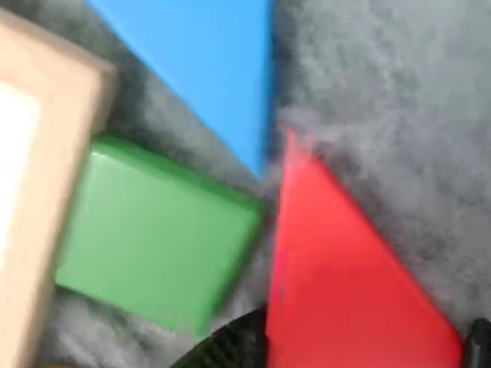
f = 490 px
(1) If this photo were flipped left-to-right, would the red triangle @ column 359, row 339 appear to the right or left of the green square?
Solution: left
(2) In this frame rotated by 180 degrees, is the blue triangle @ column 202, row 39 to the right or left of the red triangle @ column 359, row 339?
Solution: right
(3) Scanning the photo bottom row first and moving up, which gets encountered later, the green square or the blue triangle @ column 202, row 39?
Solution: the blue triangle
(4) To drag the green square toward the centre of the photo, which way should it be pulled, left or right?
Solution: right
